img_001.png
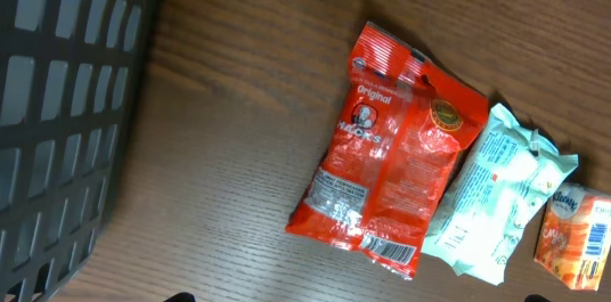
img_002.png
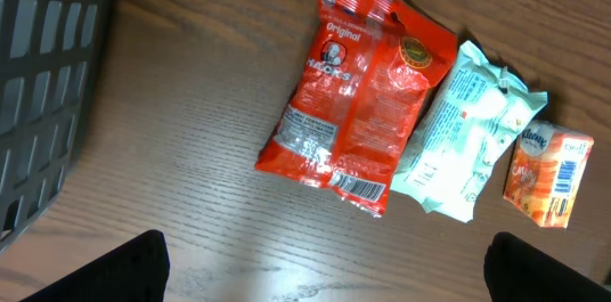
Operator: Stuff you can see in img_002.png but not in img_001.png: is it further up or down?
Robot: down
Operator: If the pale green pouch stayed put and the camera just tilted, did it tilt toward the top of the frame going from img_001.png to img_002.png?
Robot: no
